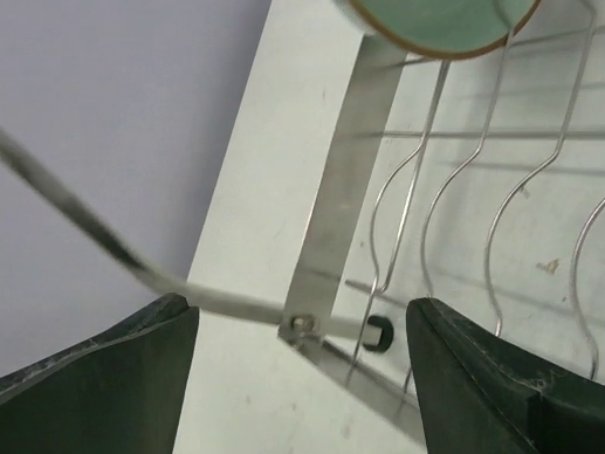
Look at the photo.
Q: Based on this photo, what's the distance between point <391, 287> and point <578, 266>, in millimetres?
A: I'd say 117 mm.
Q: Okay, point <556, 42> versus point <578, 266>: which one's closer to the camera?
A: Going with point <578, 266>.
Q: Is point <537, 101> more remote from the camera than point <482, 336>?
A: yes
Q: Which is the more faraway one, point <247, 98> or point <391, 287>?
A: The more distant is point <247, 98>.
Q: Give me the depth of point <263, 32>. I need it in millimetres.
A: 604 mm from the camera.
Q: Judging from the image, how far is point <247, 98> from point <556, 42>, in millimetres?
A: About 395 mm.
